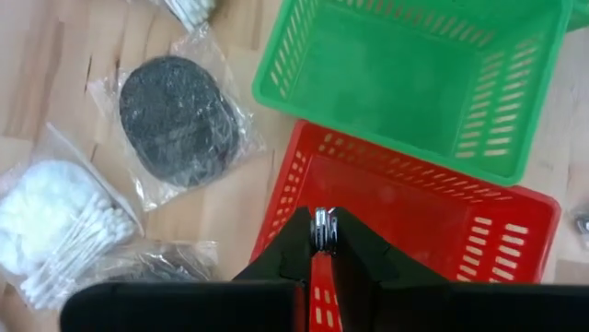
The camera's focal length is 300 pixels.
Query: How distant is the green bin at pixel (420, 74) from the dark disc at pixel (179, 121)? [cm] Number only.
Result: 17.8
Query: Ignore everything else; how wide is the dark disc at pixel (179, 121)? [cm] Number only.
Result: 7.3
